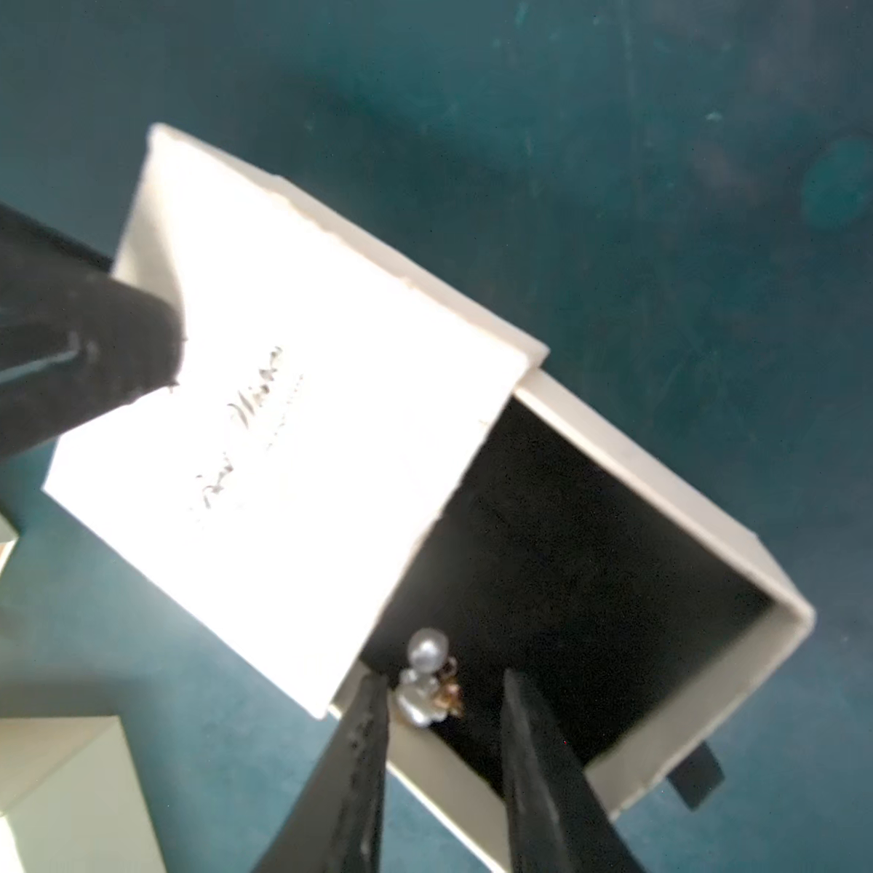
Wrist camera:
Q: Once the photo is flipped top to bottom, which side of the frame holds the cream jewelry box located at (295, 422), right or left?
A: Left
Q: The pulled-out drawer located at (780, 604) would fall on which page of a book spread, right or left, if the image is printed as-is?
A: Right
